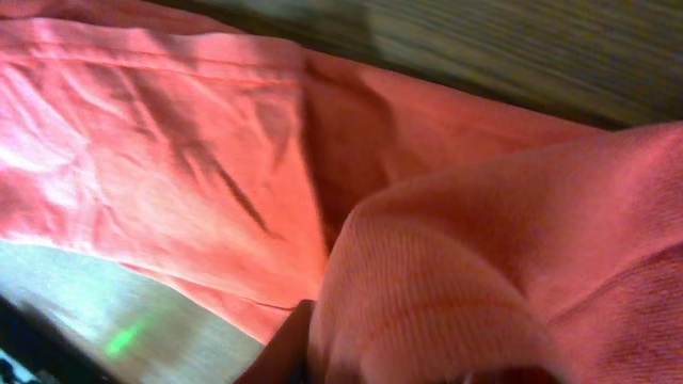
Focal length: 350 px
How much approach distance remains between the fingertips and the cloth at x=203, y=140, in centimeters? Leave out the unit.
4.9
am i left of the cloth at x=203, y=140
no
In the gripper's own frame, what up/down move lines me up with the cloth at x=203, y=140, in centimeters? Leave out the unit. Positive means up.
3.6
